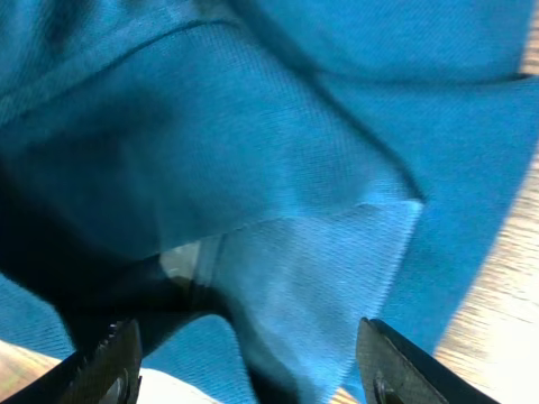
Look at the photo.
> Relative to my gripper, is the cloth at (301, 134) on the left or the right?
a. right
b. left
a
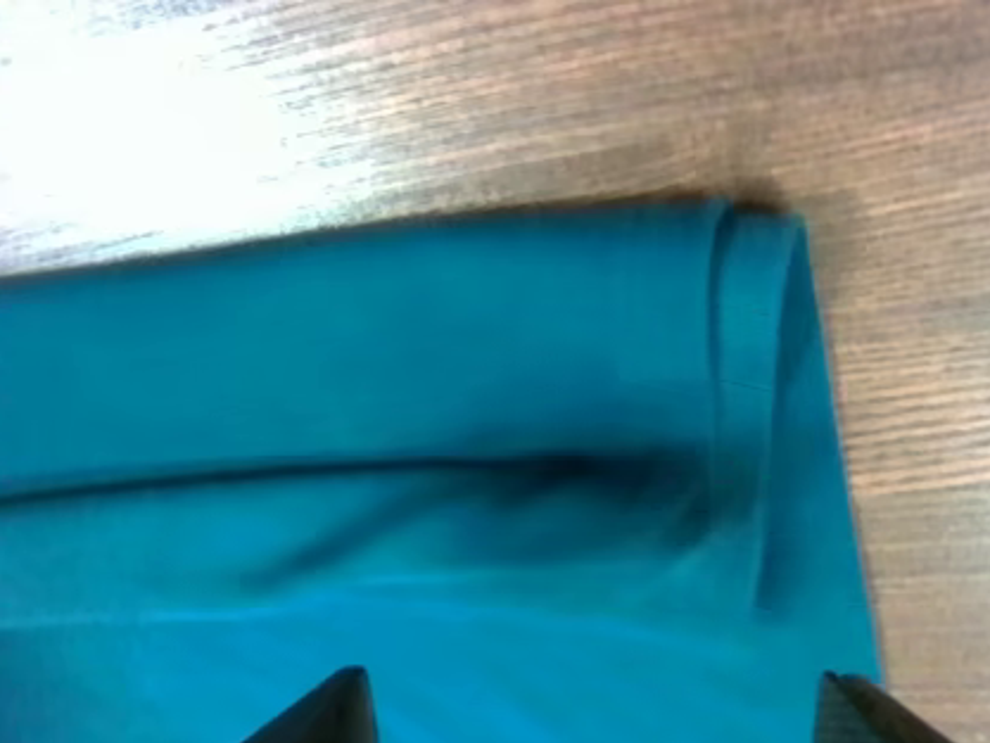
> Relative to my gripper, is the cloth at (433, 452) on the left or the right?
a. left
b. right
a
